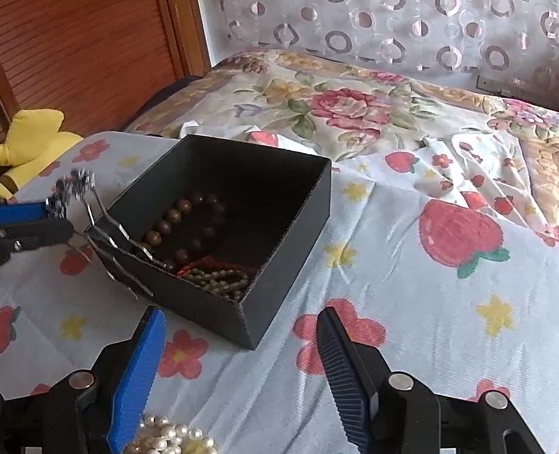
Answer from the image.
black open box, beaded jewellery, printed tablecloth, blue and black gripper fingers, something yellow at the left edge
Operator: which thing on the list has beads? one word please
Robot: jewellery
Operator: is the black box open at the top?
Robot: yes, it's open
Operator: is the point located at column 352, row 102 further away than 43 cm from cam
(yes/no)
Robot: Yes
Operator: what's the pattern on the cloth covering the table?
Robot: it's a light cloth printed with red flowers, strawberries and small yellow shapes.
